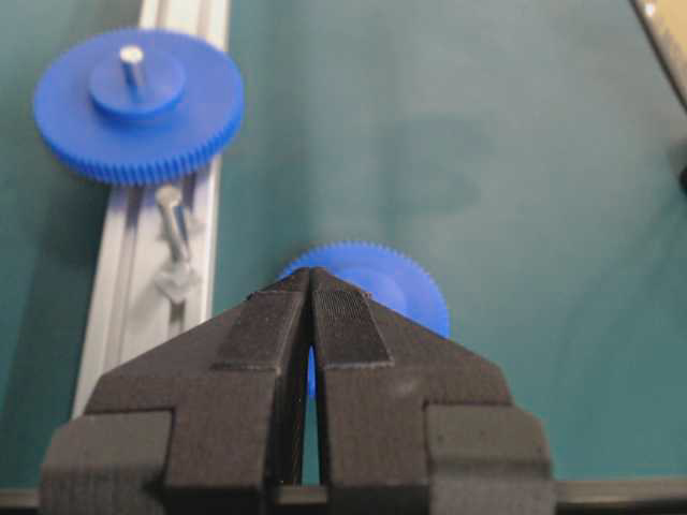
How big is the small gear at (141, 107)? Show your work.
Real size ≈ 12.7 cm
Edge pixels: (33, 107), (243, 107)
Apparent size = 243 - 33 = 210 px
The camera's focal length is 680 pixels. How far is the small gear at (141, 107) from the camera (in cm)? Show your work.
Depth = focal length * real size / apparent size = 680 * 12.7 / 210 = 41.1 cm
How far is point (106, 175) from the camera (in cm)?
39.5
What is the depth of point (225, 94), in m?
0.423
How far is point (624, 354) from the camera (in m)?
0.395
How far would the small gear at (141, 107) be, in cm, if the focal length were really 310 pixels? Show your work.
Depth = focal length * real size / apparent size = 310 * 12.7 / 210 = 18.7 cm
